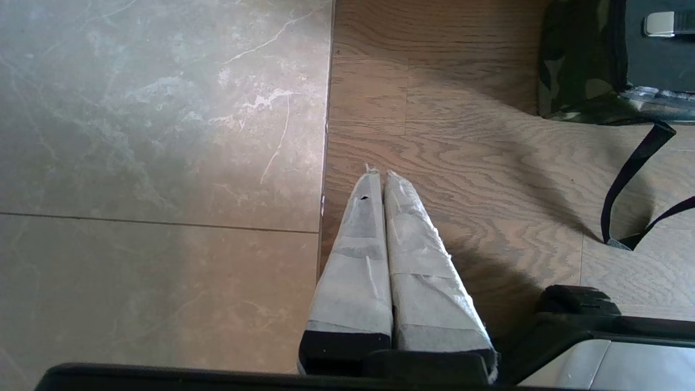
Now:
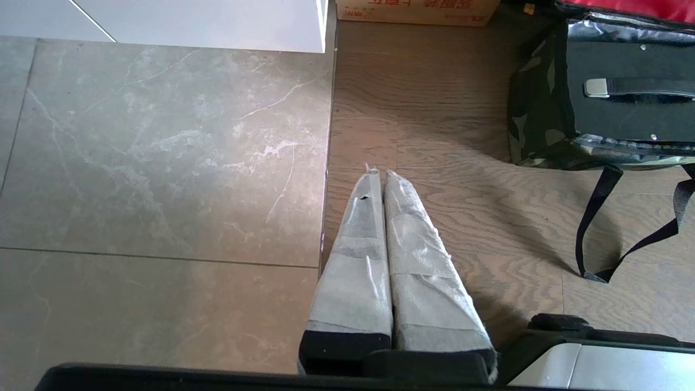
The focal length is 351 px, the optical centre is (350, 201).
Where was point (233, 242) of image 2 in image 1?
[225, 206]
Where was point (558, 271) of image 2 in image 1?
[579, 237]
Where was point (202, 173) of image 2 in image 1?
[186, 128]
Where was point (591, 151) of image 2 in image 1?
[640, 106]
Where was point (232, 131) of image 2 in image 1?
[217, 78]
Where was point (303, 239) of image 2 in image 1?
[301, 202]
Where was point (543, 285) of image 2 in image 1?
[561, 252]
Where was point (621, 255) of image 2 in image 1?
[651, 220]
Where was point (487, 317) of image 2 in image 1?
[497, 285]
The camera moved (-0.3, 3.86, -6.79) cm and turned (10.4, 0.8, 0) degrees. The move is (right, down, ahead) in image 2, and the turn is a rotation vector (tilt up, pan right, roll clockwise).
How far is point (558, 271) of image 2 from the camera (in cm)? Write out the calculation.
In image 1: (579, 237)
Lens distortion: small
Corrected for the turn = (579, 237) rotated by (-10.4, -0.8, 0) degrees = (580, 303)
Shift in y = 303 - 271 = 32 px
Pixels from centre = 303 - 201 = 102 px
Depth = (focal length * move down - pixels from centre * move ahead) / shift = (351 * 3.86 - 102 * (-6.79)) / 32 = (1354.86 - (-692.58)) / 32 = 2047.44 / 32 = 64.0 cm
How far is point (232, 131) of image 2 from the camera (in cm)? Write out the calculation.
In image 1: (217, 78)
Lens distortion: small
Corrected for the turn = (217, 78) rotated by (-10.4, -0.8, 0) degrees = (217, 146)
Shift in x = 217 - 232 = -15 px
Pixels from centre = 217 - 350 = -133 px
Depth = (focal length * move right - pixels from centre * move ahead) / shift = (351 * (-0.3) - (-133) * (-6.79)) / (-15) = (-105.3 - 903.07) / (-15) = -1008.37 / (-15) = 67.2 cm
